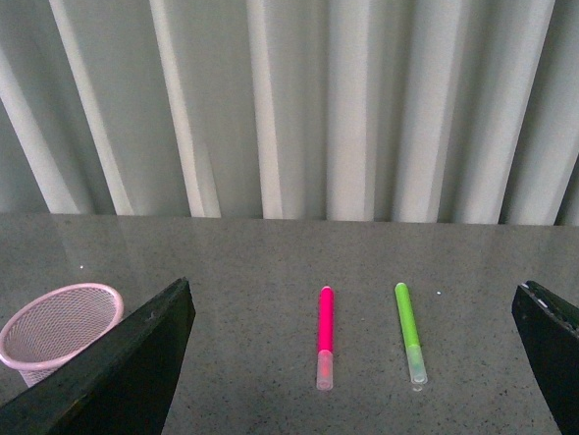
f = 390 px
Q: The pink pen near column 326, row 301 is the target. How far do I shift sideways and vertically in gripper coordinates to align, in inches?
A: 0.2 in to the right; 10.4 in down
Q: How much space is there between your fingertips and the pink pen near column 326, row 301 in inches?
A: 14.8 in
